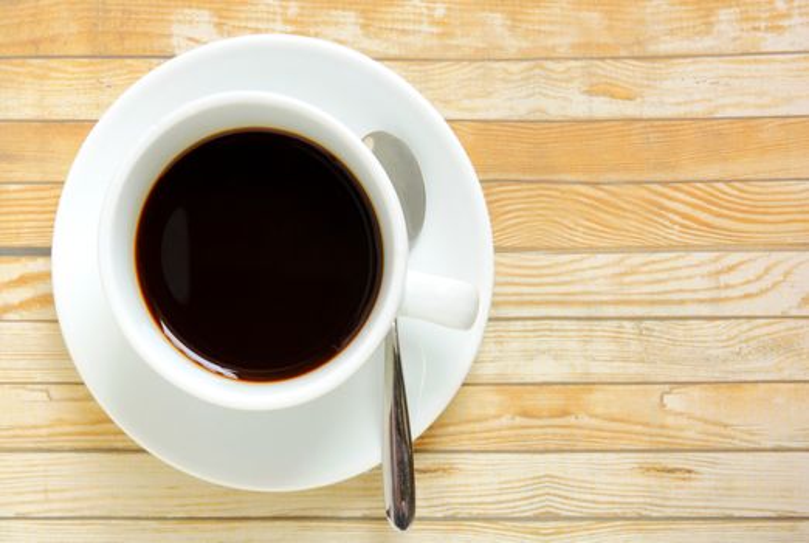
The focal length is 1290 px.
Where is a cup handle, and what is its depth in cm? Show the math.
Position in the image: (439, 300)
Opposite edges: (405, 292), (476, 309)
Apparent span = √((476 - 405)² + (309 - 292)²) = 73 px
Real span ≈ 2.2 cm
Distance = focal length · real span / apparent span = 1290 · 2.2 / 73 = 38.9 cm
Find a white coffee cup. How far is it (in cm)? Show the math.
Position in the image: (382, 200)
Opposite edges: (109, 191), (468, 325)
Apparent span = √((468 - 109)² + (325 - 191)²) = 383 px
Real span ≈ 11.4 cm
Distance = focal length · real span / apparent span = 1290 · 11.4 / 383 = 38.4 cm
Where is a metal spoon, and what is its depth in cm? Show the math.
Position in the image: (394, 377)
Opposite edges: (397, 138), (400, 529)
Apparent span = √((400 - 397)² + (529 - 138)²) = 391 px
Real span ≈ 12.9 cm
Distance = focal length · real span / apparent span = 1290 · 12.9 / 391 = 42.6 cm
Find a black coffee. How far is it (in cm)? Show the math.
Position in the image: (259, 253)
Opposite edges: (206, 141), (312, 368)
Apparent span = √((312 - 206)² + (368 - 141)²) = 251 px
Real span ≈ 7.9 cm
Distance = focal length · real span / apparent span = 1290 · 7.9 / 251 = 40.6 cm
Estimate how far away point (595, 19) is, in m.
0.48
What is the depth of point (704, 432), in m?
0.48
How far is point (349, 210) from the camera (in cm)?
40.4
